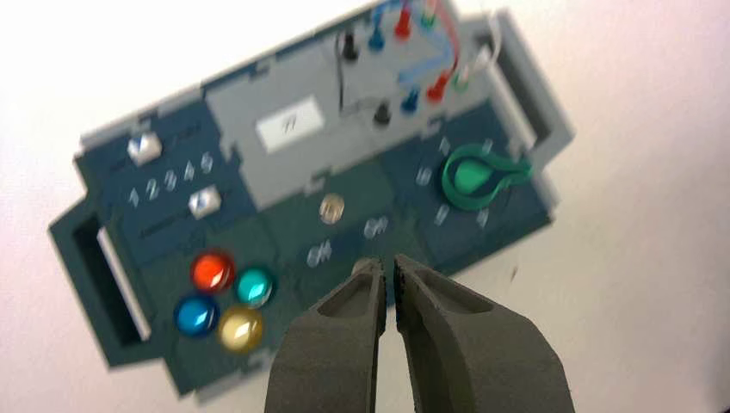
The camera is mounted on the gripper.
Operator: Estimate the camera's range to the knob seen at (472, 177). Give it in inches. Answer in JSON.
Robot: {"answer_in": 10.4}
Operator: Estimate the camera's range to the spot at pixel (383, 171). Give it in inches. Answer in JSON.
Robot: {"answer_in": 11.2}
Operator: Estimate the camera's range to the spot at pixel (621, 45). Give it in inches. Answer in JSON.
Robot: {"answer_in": 15.4}
